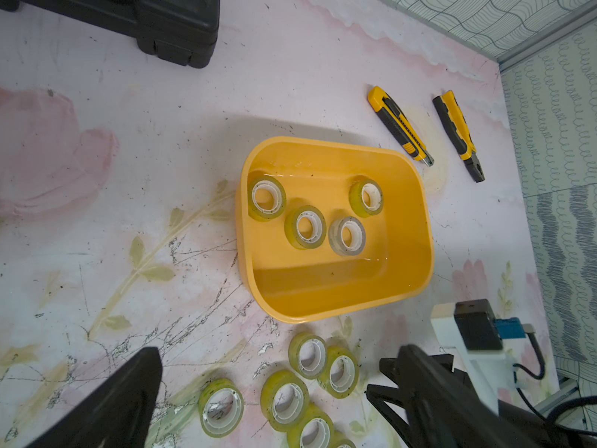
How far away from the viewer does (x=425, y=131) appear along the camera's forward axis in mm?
467

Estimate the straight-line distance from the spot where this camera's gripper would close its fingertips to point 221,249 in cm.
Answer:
18.3

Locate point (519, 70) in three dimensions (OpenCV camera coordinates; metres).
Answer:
(0.558, -0.366, 0.675)

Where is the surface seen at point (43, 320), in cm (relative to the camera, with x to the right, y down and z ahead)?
(-20.1, 7.2, 18.4)

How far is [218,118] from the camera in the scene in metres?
0.278

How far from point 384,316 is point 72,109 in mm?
416

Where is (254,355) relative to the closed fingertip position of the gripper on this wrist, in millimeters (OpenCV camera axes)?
(-39, 81, 168)

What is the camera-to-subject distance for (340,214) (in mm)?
342

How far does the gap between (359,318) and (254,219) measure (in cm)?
18.6

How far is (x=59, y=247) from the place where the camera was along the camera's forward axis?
0.638 feet

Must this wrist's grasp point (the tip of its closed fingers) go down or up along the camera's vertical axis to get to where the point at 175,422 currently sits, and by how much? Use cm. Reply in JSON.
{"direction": "down", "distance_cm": 11.8}

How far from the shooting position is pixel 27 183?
0.189 meters

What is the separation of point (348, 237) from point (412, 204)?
9.3cm

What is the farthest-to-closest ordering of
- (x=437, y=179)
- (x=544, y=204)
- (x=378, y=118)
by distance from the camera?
1. (x=544, y=204)
2. (x=437, y=179)
3. (x=378, y=118)

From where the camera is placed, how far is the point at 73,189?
0.204 m

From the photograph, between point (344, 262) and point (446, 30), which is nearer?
point (344, 262)

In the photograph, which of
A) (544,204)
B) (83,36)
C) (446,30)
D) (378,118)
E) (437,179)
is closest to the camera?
(83,36)

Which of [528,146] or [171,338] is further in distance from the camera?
[528,146]

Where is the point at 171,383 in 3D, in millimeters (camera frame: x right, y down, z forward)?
(-116, 135, 223)

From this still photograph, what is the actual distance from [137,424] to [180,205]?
0.197 meters

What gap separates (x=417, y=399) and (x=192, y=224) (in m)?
0.225

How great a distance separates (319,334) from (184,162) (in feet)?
0.791

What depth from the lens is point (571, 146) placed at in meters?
0.598

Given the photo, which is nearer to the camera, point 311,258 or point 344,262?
point 311,258

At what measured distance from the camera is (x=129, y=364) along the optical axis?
0.258 ft

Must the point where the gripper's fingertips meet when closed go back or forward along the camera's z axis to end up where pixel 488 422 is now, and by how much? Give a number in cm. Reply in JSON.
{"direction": "back", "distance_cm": 3.0}

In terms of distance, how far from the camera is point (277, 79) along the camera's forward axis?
326mm
